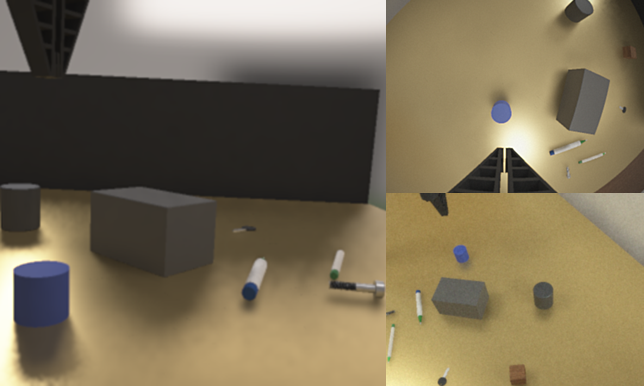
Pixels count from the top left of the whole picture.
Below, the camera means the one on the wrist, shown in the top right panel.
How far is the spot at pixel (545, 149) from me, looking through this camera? 303 millimeters
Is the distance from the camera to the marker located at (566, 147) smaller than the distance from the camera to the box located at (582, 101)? no
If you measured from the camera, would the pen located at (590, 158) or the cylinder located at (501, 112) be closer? the cylinder
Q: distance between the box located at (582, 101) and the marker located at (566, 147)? 142 millimeters
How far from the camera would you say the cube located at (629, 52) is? 260 millimeters
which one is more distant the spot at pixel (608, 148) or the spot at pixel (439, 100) the spot at pixel (608, 148)
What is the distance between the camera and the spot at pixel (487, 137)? 284 millimeters
